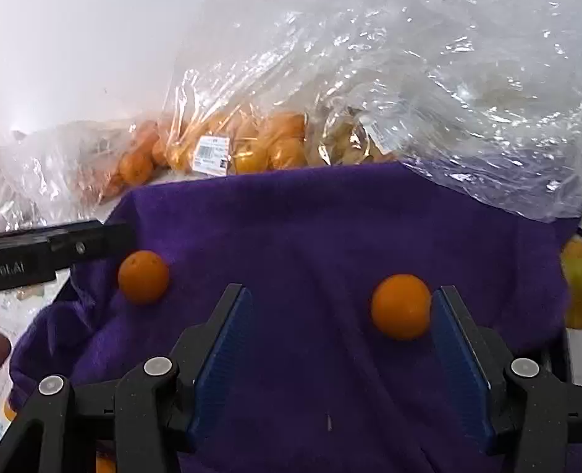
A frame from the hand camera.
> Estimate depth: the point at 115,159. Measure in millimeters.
Depth: 404 millimeters.
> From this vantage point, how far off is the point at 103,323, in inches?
Estimated at 10.6 inches.
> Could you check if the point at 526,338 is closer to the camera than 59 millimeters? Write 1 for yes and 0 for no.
0
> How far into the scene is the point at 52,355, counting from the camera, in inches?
9.4 inches.
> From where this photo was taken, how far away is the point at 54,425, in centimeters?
Roughly 5.9 centimeters.
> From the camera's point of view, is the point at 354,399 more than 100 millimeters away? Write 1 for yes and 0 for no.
1
